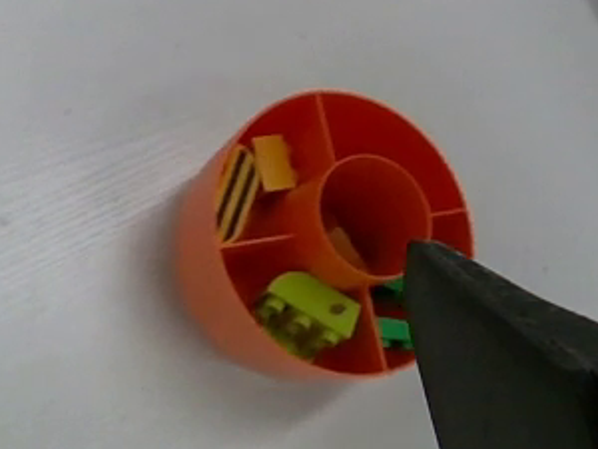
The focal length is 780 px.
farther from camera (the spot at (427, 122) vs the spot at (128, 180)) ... the spot at (427, 122)
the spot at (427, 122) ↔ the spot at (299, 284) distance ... 22 cm
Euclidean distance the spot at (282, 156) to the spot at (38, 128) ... 14 cm
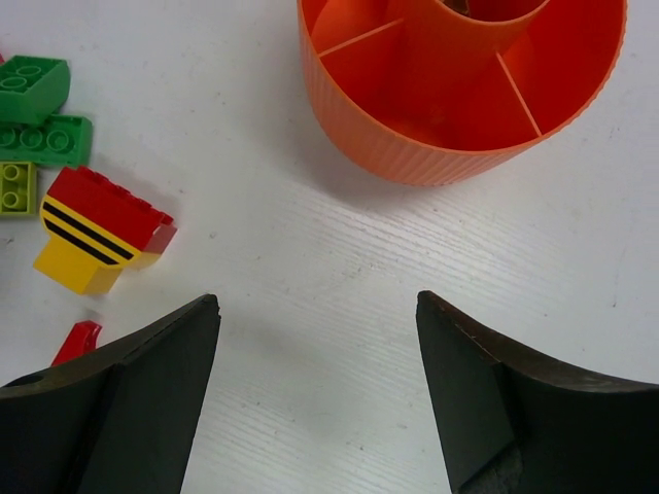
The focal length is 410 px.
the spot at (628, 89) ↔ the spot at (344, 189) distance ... 21 cm
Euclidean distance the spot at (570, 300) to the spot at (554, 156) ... 10 cm
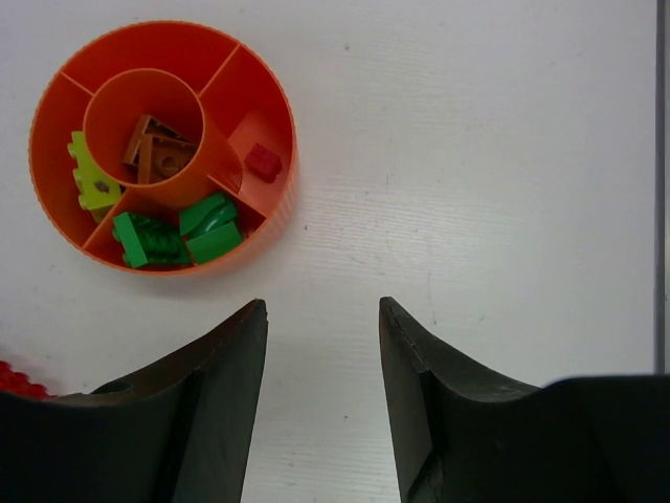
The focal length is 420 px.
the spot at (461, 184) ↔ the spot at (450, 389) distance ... 29 cm
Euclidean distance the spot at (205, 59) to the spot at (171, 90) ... 5 cm
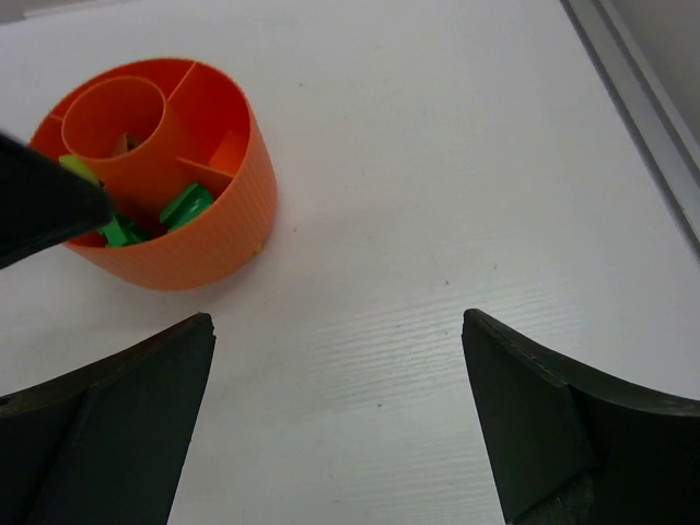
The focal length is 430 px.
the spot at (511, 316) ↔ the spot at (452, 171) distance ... 13 cm
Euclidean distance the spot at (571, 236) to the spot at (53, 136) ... 37 cm
